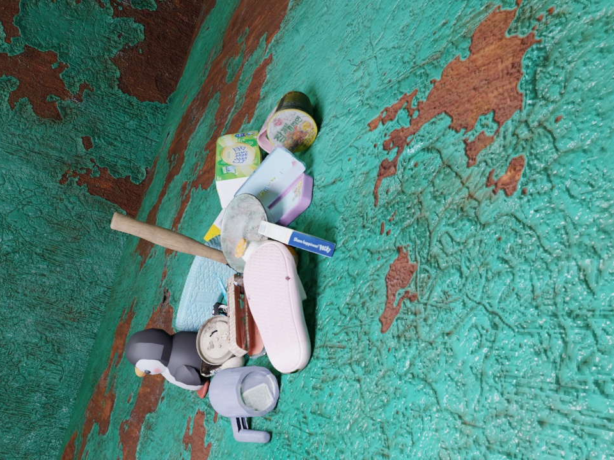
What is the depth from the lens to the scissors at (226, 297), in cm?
116.0
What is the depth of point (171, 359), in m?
1.185
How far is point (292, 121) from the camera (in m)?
1.133
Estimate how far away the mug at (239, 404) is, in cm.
96.2
